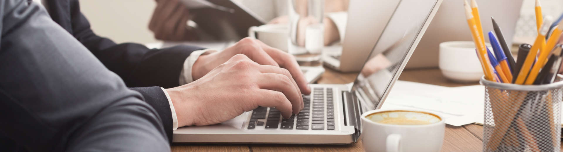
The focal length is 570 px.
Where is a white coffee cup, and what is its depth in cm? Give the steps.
Location: (460, 61)
Edge pixels: (440, 43), (479, 78)
Apparent size = √((479 - 440)² + (78 - 43)²) = 52 px
Physical size ≈ 9.6 cm
Distance from the camera = focal length · physical size / apparent size = 570 · 9.6 / 52 = 105.2 cm
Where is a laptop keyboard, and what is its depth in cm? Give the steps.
Location: (304, 117)
Edge pixels: (249, 123), (333, 108)
Apparent size = √((333 - 249)² + (123 - 108)²) = 85 px
Physical size ≈ 11.7 cm
Distance from the camera = focal length · physical size / apparent size = 570 · 11.7 / 85 = 78.5 cm
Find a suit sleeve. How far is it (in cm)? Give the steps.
Location: (159, 106)
Edge pixels: (147, 87), (171, 141)
Apparent size = √((171 - 147)² + (141 - 87)²) = 59 px
Physical size ≈ 7.4 cm
Distance from the camera = focal length · physical size / apparent size = 570 · 7.4 / 59 = 71.5 cm
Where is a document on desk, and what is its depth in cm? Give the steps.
Location: (439, 101)
Edge pixels: (389, 94), (483, 105)
Apparent size = √((483 - 389)² + (105 - 94)²) = 95 px
Physical size ≈ 15.0 cm
Distance from the camera = focal length · physical size / apparent size = 570 · 15.0 / 95 = 90.0 cm
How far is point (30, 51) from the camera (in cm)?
53.8
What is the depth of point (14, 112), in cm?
53.6
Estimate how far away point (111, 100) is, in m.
0.559
